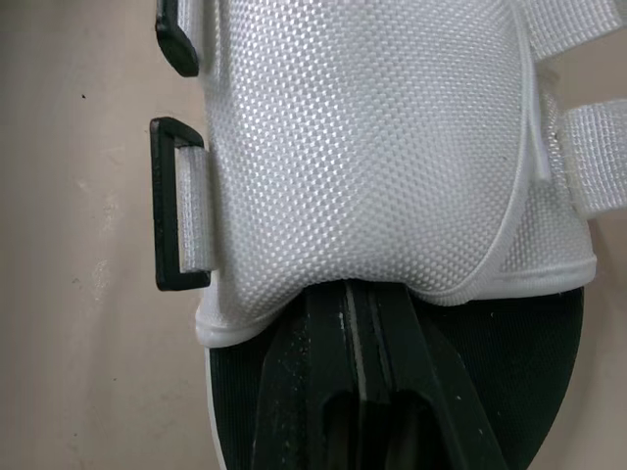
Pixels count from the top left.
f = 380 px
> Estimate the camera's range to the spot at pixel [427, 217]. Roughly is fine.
0.07 m
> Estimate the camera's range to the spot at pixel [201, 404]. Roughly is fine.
0.09 m
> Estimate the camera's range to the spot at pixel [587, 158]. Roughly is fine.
0.09 m
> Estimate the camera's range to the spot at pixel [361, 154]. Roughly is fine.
0.07 m
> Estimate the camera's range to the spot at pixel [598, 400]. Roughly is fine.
0.09 m
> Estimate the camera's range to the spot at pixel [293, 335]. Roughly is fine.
0.07 m
